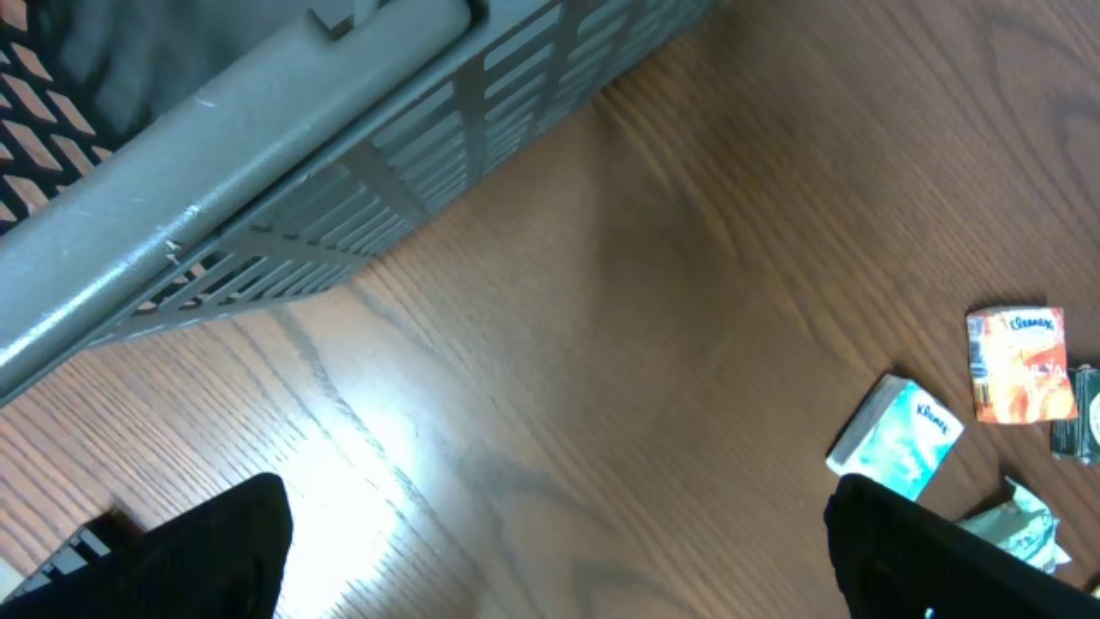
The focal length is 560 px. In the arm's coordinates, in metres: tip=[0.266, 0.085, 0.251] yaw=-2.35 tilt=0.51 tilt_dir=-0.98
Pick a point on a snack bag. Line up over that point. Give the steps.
Snack bag: pixel (1018, 334)
Spot straight below the gripper: (506, 381)
Error right in the image ≈ 0.325 m
Error up in the image ≈ 0.031 m
Image right, in the arm's axes = (cos(yaw), sin(yaw)) = (cos(-2.35), sin(-2.35)) = (-0.703, -0.711)
Image up, in the arm's axes = (-sin(yaw), cos(yaw)) = (0.711, -0.703)
Move = error right × image right + error up × image up = 0.325 × (-0.703, -0.711) + 0.031 × (0.711, -0.703) = (-0.206, -0.253) m
New position = tip + move = (0.266, 0.085) + (-0.206, -0.253) = (0.060, -0.168) m
Distance to move = √((-0.206)² + (-0.253)²) = 0.326 m
Lined up already (within 0.02 m)? 0.326 ≥ 0.02, so no
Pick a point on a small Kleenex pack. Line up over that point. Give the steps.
Small Kleenex pack: pixel (903, 430)
Spot straight below the gripper: (506, 381)
Error right in the image ≈ 0.247 m
Error up in the image ≈ -0.029 m
Image right, in the arm's axes = (cos(yaw), sin(yaw)) = (cos(-2.35), sin(-2.35)) = (-0.703, -0.711)
Image up, in the arm's axes = (-sin(yaw), cos(yaw)) = (0.711, -0.703)
Move = error right × image right + error up × image up = 0.247 × (-0.703, -0.711) + (-0.029) × (0.711, -0.703) = (-0.194, -0.155) m
New position = tip + move = (0.266, 0.085) + (-0.194, -0.155) = (0.072, -0.070) m
Distance to move = √((-0.194)² + (-0.155)²) = 0.248 m
Lined up already (within 0.02 m)? 0.248 ≥ 0.02, so no
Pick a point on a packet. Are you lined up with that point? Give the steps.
Packet: pixel (1018, 525)
Spot straight below the gripper: (506, 381)
Error right in the image ≈ 0.328 m
Error up in the image ≈ -0.092 m
Image right, in the arm's axes = (cos(yaw), sin(yaw)) = (cos(-2.35), sin(-2.35)) = (-0.703, -0.711)
Image up, in the arm's axes = (-sin(yaw), cos(yaw)) = (0.711, -0.703)
Move = error right × image right + error up × image up = 0.328 × (-0.703, -0.711) + (-0.092) × (0.711, -0.703) = (-0.296, -0.169) m
New position = tip + move = (0.266, 0.085) + (-0.296, -0.169) = (-0.030, -0.084) m
Distance to move = √((-0.296)² + (-0.169)²) = 0.341 m
Lined up (within 0.02 m)? 0.341 ≥ 0.02, so no
